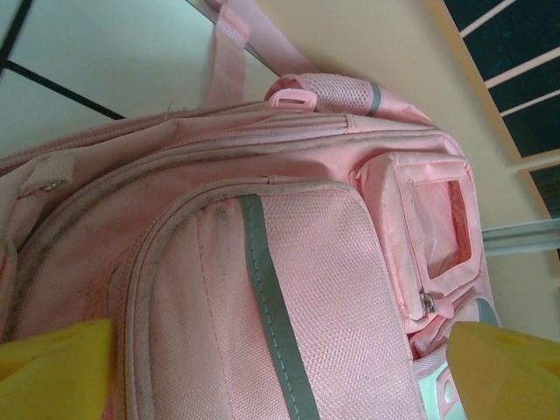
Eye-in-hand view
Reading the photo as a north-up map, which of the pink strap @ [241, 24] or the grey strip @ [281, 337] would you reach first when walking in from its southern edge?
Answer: the grey strip
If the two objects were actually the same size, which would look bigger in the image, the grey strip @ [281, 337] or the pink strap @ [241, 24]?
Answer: the grey strip
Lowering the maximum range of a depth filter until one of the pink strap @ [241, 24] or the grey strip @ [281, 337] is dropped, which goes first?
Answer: the pink strap
